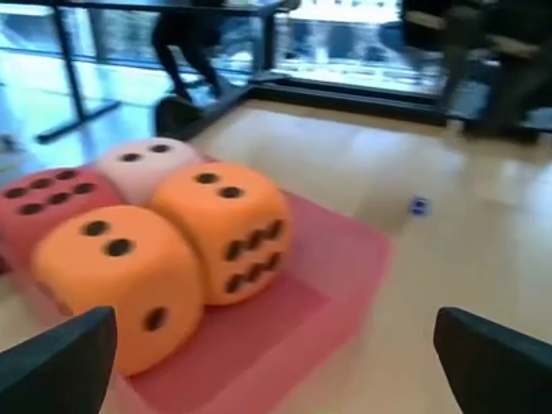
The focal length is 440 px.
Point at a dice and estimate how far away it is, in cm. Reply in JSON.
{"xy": [143, 239], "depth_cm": 25.9}
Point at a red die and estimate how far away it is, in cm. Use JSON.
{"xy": [36, 202], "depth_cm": 29.9}
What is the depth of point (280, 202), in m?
0.30
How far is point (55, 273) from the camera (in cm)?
24.1
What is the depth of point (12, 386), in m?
0.07
